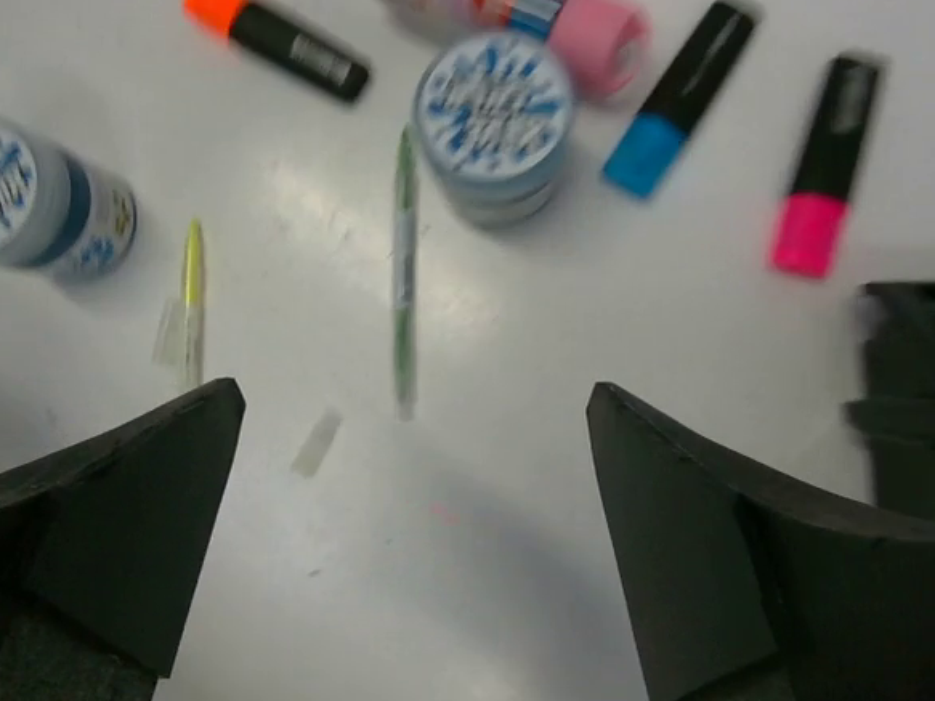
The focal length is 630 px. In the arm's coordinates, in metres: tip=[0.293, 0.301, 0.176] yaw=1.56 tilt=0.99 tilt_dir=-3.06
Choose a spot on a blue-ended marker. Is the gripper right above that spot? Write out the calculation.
Blue-ended marker: at (679, 97)
Spot straight below the gripper: (470, 391)
Gap right in the image ≈ 0.100 m
Gap up in the image ≈ 0.137 m
Image right, in the arm's axes = (cos(yaw), sin(yaw)) = (cos(1.56), sin(1.56)) = (0.011, 1.000)
Image up, in the arm's axes = (-sin(yaw), cos(yaw)) = (-1.000, 0.011)
Move = gap right × image right + gap up × image up = 0.100 × (0.011, 1.000) + 0.137 × (-1.000, 0.011) = (-0.136, 0.102) m
Target = tip + move = (0.293, 0.301) + (-0.136, 0.102) = (0.157, 0.403) m
Distance to move = √((-0.136)² + 0.102²) = 0.170 m
Lined up (within 0.02 m)? 0.170 ≥ 0.02, so no
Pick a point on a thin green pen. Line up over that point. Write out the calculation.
Thin green pen: at (403, 265)
Spot straight below the gripper: (470, 391)
Gap right in the image ≈ -0.033 m
Gap up in the image ≈ 0.062 m
Image right, in the arm's axes = (cos(yaw), sin(yaw)) = (cos(1.56), sin(1.56)) = (0.011, 1.000)
Image up, in the arm's axes = (-sin(yaw), cos(yaw)) = (-1.000, 0.011)
Move = gap right × image right + gap up × image up = -0.033 × (0.011, 1.000) + 0.062 × (-1.000, 0.011) = (-0.062, -0.032) m
Target = tip + move = (0.293, 0.301) + (-0.062, -0.032) = (0.231, 0.269) m
Distance to move = √((-0.062)² + (-0.032)²) = 0.070 m
Lined up before moving (within 0.02 m)? 0.070 ≥ 0.02, so no
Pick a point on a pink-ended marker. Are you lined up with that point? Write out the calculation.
Pink-ended marker: at (823, 166)
Spot straight below the gripper: (470, 391)
Gap right in the image ≈ 0.162 m
Gap up in the image ≈ 0.102 m
Image right, in the arm's axes = (cos(yaw), sin(yaw)) = (cos(1.56), sin(1.56)) = (0.011, 1.000)
Image up, in the arm's axes = (-sin(yaw), cos(yaw)) = (-1.000, 0.011)
Move = gap right × image right + gap up × image up = 0.162 × (0.011, 1.000) + 0.102 × (-1.000, 0.011) = (-0.100, 0.163) m
Target = tip + move = (0.293, 0.301) + (-0.100, 0.163) = (0.193, 0.464) m
Distance to move = √((-0.100)² + 0.163²) = 0.191 m
Lined up (within 0.02 m)? 0.191 ≥ 0.02, so no
